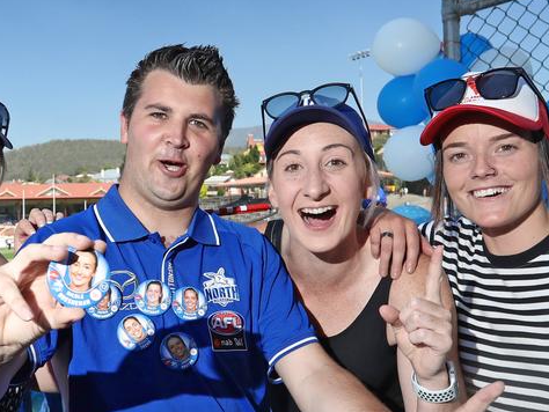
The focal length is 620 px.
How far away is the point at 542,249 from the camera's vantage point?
2166mm

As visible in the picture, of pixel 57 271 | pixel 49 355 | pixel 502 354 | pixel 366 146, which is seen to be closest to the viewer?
pixel 57 271

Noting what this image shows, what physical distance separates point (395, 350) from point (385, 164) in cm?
469

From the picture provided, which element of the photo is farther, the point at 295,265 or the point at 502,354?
the point at 295,265

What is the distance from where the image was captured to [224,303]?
2062mm

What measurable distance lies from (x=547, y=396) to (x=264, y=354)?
0.87 meters

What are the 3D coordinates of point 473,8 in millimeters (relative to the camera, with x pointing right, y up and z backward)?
(1078, 1095, -3861)

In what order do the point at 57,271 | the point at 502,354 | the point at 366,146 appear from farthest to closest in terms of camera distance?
the point at 366,146 → the point at 502,354 → the point at 57,271

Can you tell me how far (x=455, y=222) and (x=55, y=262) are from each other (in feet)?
5.81

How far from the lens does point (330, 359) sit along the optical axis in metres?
2.21

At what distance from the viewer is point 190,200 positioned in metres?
2.14

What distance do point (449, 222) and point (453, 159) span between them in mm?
438

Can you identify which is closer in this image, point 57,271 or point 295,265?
point 57,271

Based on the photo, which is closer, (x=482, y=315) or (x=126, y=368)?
(x=126, y=368)

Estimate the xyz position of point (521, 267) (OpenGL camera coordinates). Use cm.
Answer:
(78, -21, -218)

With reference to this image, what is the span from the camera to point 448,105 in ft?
7.70

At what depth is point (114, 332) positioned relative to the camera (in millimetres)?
1828

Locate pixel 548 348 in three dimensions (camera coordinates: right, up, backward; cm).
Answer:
(82, -45, -207)

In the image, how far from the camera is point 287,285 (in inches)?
89.3

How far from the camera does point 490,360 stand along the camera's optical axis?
7.08 ft

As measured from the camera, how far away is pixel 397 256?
8.02ft

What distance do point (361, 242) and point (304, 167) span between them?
1.38ft

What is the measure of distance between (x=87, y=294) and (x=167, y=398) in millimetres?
561
